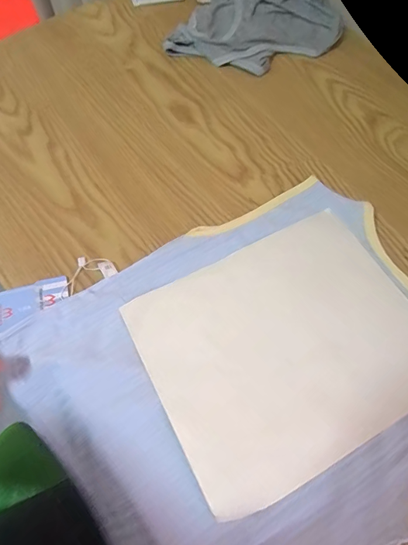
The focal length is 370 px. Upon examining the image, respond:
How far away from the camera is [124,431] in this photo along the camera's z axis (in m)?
0.303

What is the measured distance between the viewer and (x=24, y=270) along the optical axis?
14.26 inches

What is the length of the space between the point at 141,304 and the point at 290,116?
0.315 meters

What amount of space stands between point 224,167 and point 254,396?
0.845ft

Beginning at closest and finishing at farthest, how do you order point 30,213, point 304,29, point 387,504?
1. point 387,504
2. point 30,213
3. point 304,29

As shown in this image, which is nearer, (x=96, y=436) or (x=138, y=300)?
(x=96, y=436)

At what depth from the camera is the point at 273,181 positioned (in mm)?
429

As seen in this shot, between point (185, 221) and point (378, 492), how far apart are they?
0.295m

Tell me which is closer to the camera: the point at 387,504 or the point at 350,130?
the point at 387,504

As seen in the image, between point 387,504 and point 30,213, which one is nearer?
point 387,504

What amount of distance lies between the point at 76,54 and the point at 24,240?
0.295 metres

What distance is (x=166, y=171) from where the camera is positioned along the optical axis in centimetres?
42.8

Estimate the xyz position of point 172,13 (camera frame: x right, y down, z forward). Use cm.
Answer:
(-4.8, -39.4, 55.5)

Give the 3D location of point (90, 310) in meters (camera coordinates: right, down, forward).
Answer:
(-0.106, 0.036, 0.346)

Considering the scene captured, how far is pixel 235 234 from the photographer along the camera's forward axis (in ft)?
1.264

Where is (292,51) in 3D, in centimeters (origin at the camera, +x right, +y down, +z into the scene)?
(12.7, -31.7, 52.8)

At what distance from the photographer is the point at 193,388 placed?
32.0 centimetres

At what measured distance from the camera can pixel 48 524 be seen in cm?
42.7

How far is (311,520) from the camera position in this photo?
0.940 ft

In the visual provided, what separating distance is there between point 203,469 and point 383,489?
14.3cm

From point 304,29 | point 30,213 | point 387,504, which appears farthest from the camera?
point 304,29

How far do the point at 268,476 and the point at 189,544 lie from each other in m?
0.076

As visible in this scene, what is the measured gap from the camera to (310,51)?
53.2 cm
